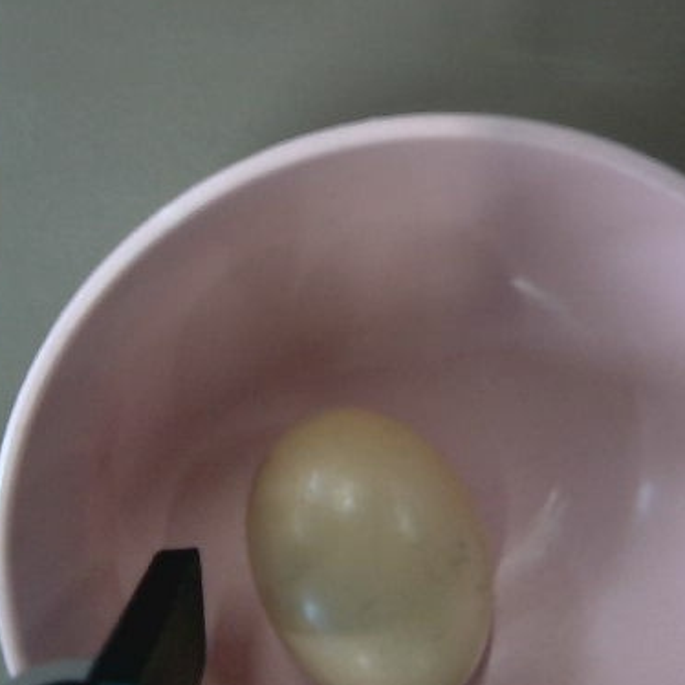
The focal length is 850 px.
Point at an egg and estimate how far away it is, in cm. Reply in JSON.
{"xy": [369, 552], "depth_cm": 15.3}
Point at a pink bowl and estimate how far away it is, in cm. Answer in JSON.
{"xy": [641, 391], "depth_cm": 16.7}
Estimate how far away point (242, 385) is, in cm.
16.9
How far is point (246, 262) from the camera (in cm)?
14.7
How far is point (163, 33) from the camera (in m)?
0.17
